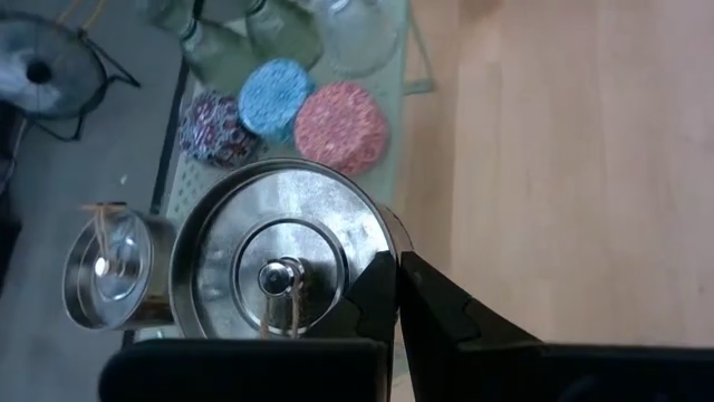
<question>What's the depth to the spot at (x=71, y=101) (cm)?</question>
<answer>203.7</answer>
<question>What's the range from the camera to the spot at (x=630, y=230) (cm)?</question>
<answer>32.2</answer>
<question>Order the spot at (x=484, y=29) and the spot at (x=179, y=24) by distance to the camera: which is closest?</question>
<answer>spot at (x=179, y=24)</answer>
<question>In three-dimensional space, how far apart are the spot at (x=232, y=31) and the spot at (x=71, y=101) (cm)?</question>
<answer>233.5</answer>
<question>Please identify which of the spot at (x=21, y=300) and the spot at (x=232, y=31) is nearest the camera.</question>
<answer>spot at (x=232, y=31)</answer>
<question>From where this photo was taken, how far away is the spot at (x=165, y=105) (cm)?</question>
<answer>197.4</answer>
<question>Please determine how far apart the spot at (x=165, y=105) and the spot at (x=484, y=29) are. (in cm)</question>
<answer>200.2</answer>
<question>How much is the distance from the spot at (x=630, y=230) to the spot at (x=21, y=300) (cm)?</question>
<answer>276.2</answer>
